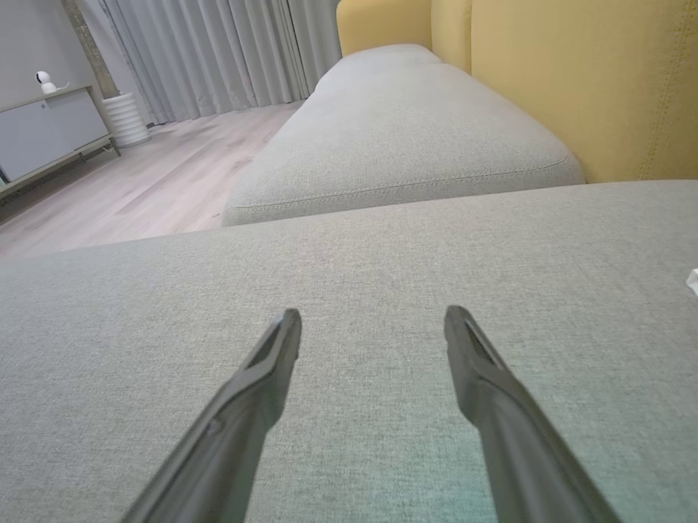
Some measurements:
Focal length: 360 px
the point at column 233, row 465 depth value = 3 inches
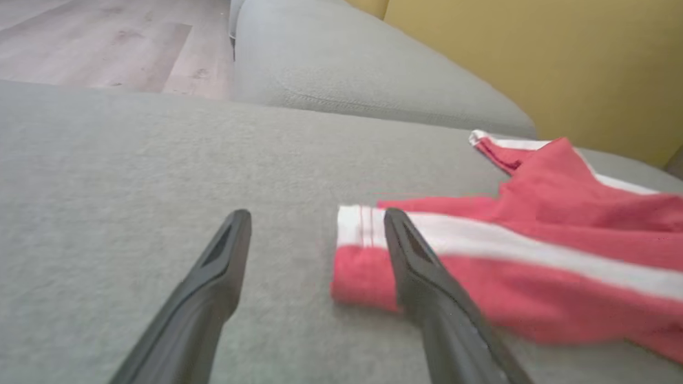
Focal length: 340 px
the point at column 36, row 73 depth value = 40 inches
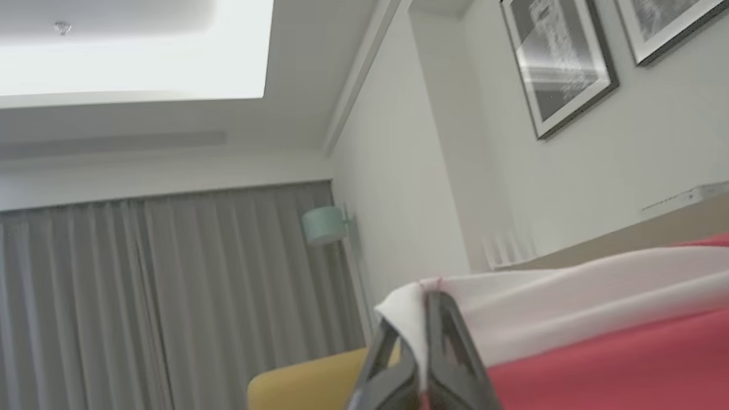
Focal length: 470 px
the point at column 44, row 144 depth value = 129 inches
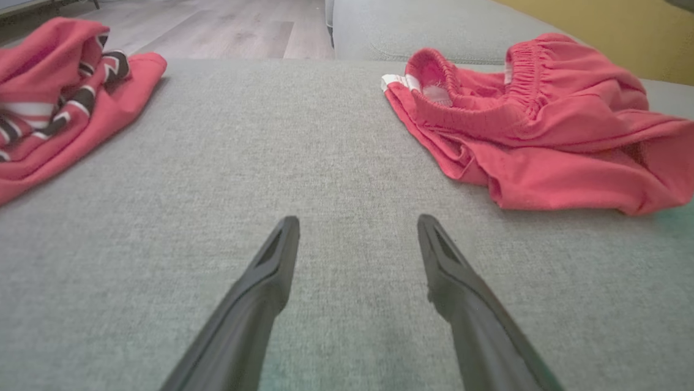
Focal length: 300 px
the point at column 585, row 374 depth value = 4 inches
